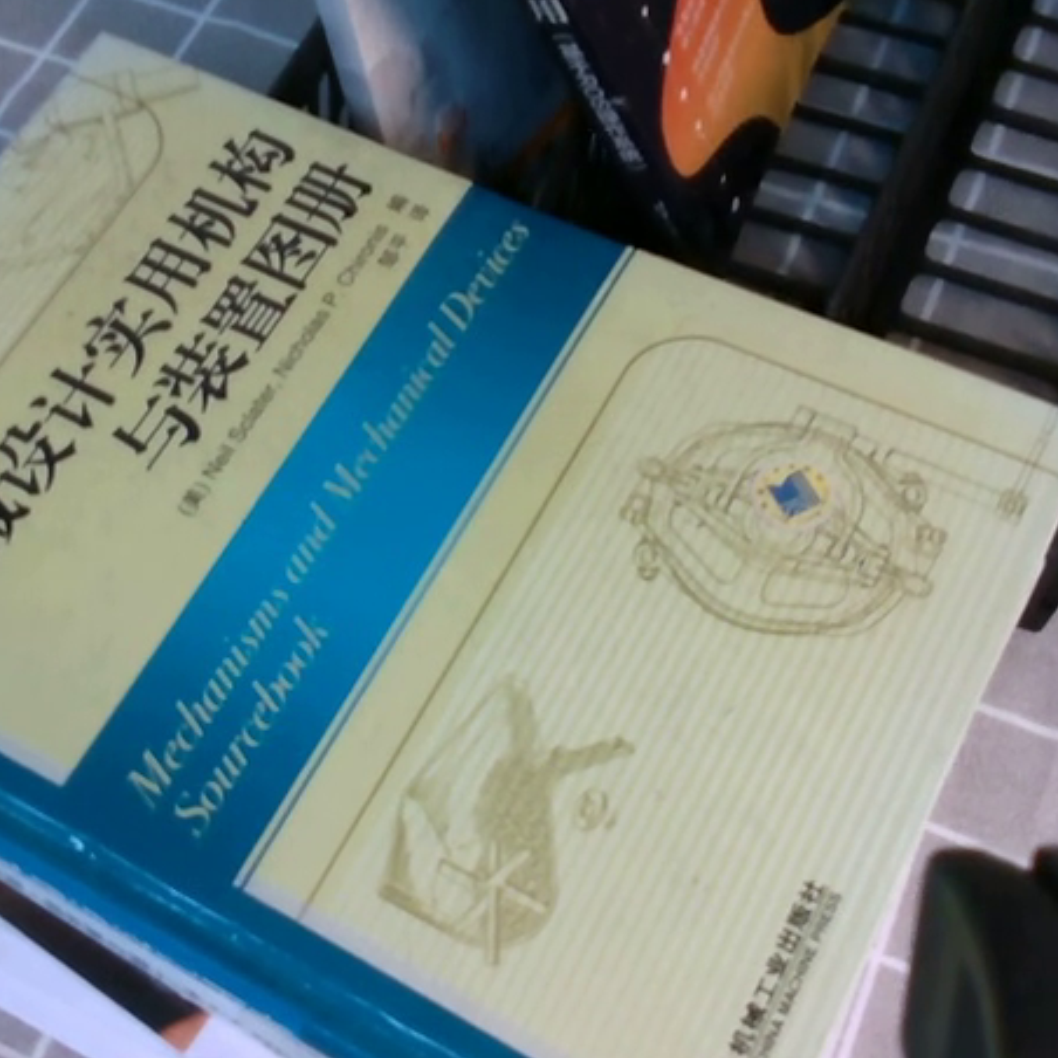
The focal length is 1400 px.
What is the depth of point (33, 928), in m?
0.34
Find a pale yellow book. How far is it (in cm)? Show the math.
Position in the image: (443, 614)
Opposite edges: (195, 985), (512, 207)
Span in pixels = √((512 − 195)² + (985 − 207)²) = 840 px
Physical span ≈ 19.5 cm
Depth = focal length × physical span / span in pixels = 1400 × 19.5 / 840 = 32.5 cm
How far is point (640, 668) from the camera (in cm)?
29.3
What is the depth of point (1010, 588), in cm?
29.4
